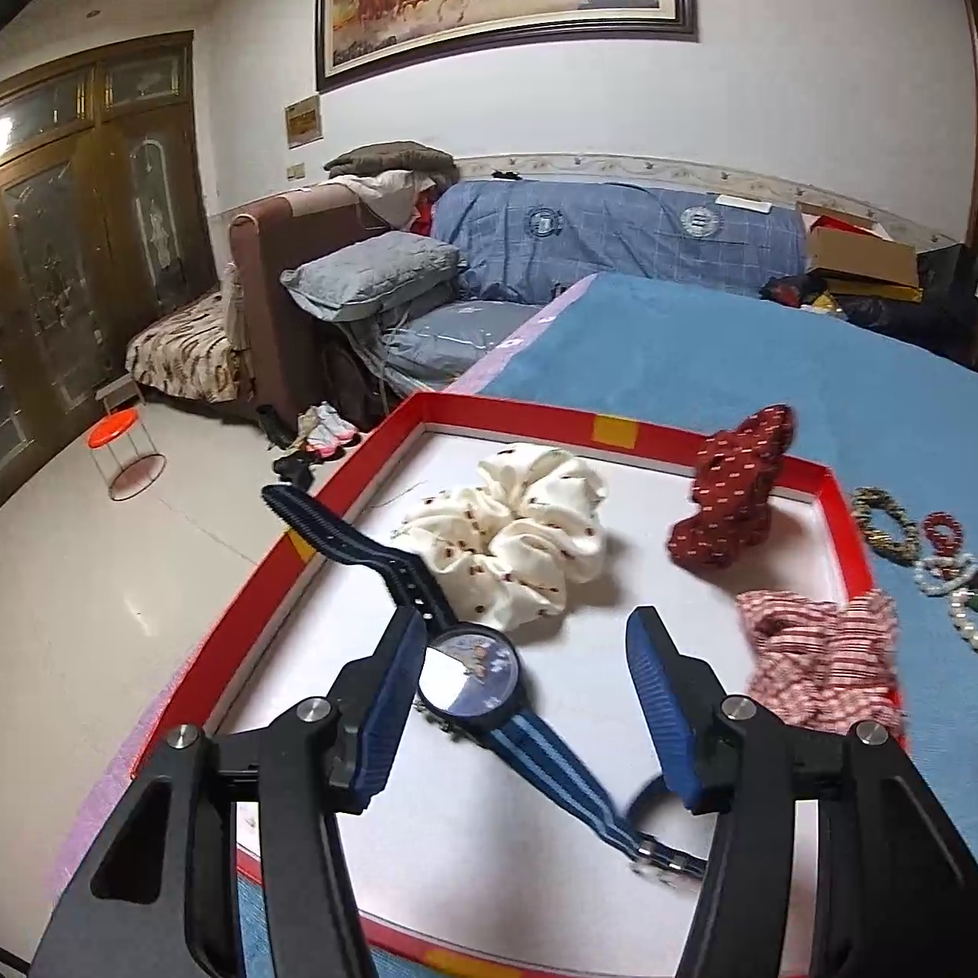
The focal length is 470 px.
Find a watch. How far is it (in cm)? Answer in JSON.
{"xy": [474, 679], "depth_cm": 15.4}
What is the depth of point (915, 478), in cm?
27.7
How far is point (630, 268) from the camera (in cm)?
145.8
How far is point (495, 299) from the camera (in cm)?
166.3
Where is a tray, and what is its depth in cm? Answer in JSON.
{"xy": [474, 876], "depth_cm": 11.4}
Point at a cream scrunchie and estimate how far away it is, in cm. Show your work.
Position in the image: (503, 545)
Endpoints: (446, 596), (589, 467)
Apparent span = √((589 − 446)² + (596 − 467)²) = 193 px
True span ≈ 8.1 cm
Distance = focal length × true span ÷ apparent span = 470 × 8.1 ÷ 193 = 19.7 cm
